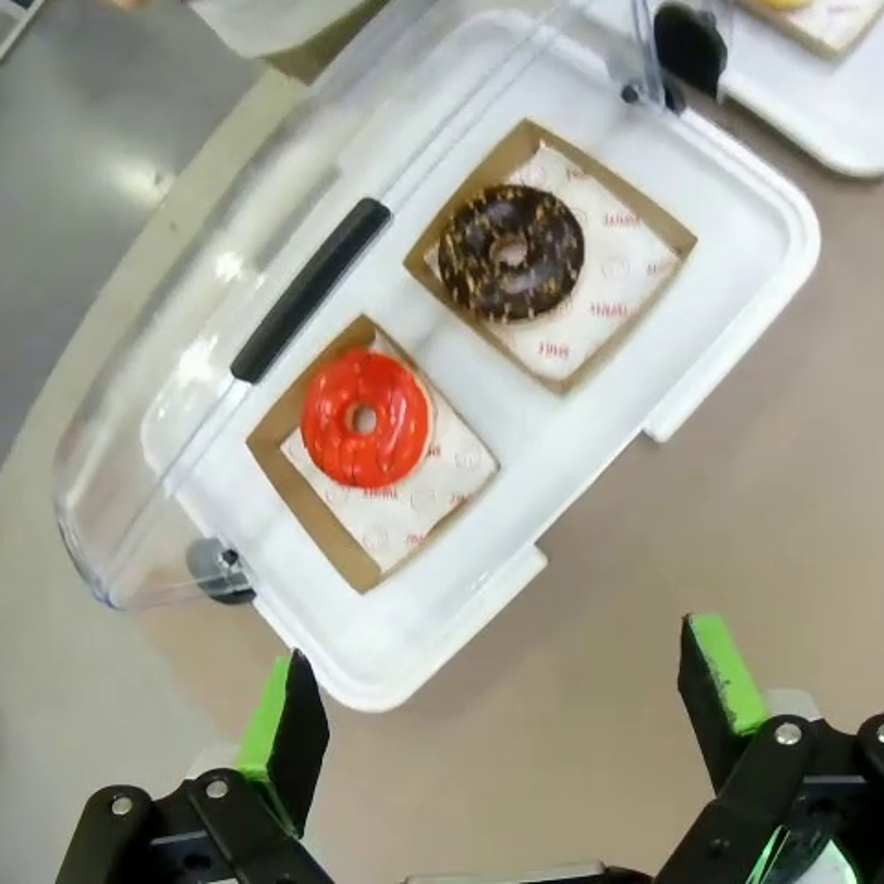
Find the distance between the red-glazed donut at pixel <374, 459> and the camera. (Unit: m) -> 0.425
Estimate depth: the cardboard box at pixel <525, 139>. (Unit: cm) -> 40.2
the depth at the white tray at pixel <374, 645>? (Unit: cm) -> 45.2
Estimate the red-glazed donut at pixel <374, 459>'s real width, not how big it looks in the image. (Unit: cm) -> 8.7
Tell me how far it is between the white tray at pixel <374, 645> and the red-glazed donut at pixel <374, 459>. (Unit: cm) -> 13.3
